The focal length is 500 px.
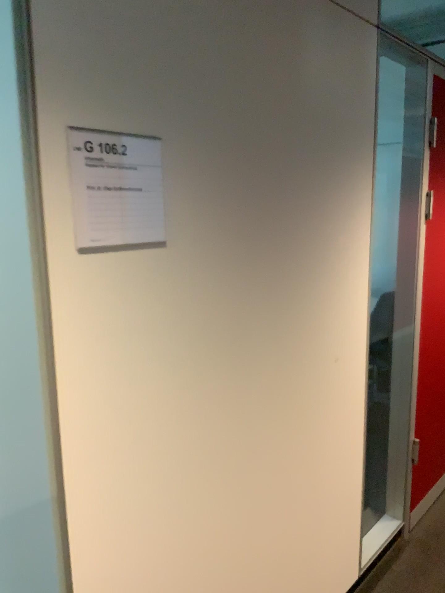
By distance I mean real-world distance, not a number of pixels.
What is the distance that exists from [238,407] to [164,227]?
0.54 m

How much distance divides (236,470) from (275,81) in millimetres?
1026

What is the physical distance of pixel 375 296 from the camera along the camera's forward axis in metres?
2.18

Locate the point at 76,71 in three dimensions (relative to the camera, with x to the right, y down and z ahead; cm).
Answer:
(-25, -38, 88)

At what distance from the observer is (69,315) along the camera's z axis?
913 millimetres

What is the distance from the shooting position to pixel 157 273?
41.9 inches

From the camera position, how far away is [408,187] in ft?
6.96

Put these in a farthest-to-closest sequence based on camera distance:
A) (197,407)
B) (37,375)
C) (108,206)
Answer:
(197,407) > (108,206) > (37,375)

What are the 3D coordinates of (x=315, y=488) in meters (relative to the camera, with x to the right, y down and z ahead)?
(0.31, 0.66, 1.67)

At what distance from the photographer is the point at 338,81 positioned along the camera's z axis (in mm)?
1531

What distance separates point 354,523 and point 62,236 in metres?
1.65

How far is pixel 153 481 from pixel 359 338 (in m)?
0.97

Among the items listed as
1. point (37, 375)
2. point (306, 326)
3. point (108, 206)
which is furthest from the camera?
point (306, 326)

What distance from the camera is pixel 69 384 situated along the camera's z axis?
930mm

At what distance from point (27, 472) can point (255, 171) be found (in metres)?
0.85

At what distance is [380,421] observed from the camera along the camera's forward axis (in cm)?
328

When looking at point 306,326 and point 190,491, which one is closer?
point 190,491

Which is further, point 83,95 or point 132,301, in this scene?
point 132,301

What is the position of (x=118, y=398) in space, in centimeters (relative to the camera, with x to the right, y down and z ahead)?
(-21, 22, 102)

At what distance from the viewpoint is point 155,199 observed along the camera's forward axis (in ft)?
3.38

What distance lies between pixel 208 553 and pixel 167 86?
1125 mm

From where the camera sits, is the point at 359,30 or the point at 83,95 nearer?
the point at 83,95

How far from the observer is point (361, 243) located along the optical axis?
176 cm
